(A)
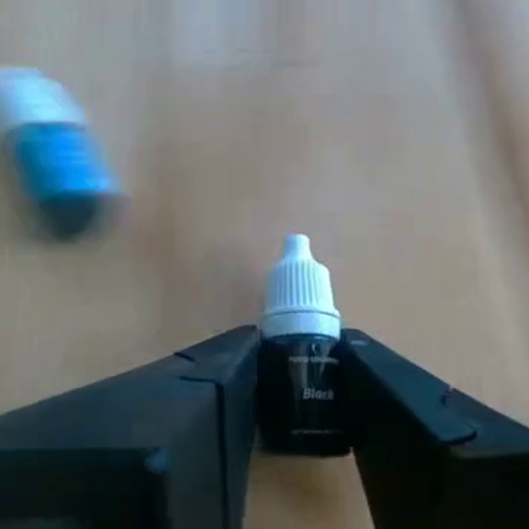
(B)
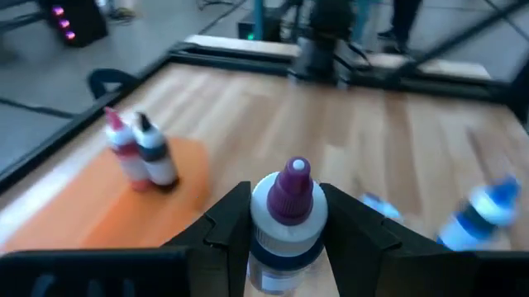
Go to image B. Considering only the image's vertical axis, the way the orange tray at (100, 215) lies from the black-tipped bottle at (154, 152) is down.
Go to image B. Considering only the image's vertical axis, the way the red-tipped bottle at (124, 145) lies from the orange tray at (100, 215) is up.
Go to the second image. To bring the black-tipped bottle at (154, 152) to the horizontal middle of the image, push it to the right.
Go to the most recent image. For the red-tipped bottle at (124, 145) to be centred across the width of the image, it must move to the right.
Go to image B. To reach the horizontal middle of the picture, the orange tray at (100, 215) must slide right.
